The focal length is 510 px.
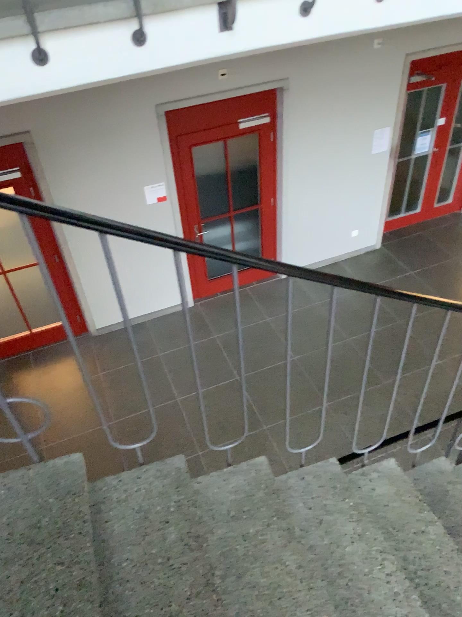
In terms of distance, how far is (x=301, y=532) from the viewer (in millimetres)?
1730

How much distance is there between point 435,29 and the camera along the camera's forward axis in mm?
2219

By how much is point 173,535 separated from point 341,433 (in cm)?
343

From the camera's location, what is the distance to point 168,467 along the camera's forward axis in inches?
65.2

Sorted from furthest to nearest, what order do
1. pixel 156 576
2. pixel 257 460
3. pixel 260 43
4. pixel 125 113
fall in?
pixel 125 113, pixel 257 460, pixel 260 43, pixel 156 576

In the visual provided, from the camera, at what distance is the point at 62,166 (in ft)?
15.6

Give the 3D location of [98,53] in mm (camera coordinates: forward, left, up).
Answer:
(1504, 389, 736)

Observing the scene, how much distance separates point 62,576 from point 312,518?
2.95ft

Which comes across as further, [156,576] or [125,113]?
[125,113]

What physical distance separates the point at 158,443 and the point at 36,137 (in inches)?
118

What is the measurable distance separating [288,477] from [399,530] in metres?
0.48

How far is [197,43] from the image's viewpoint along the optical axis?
1595 mm

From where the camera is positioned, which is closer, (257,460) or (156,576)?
(156,576)

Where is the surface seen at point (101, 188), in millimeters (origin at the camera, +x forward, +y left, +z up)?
(4965, 1260, 1112)

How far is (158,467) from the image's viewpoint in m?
1.65

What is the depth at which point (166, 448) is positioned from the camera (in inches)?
189

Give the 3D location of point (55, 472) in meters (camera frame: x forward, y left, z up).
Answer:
(1.45, 0.50, -0.49)

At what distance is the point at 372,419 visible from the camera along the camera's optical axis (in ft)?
15.9

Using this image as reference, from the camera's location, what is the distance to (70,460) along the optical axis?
147cm

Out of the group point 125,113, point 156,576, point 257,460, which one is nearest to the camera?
point 156,576

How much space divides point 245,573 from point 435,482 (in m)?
1.08

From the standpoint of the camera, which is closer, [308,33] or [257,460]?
[308,33]

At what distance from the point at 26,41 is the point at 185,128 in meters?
3.64
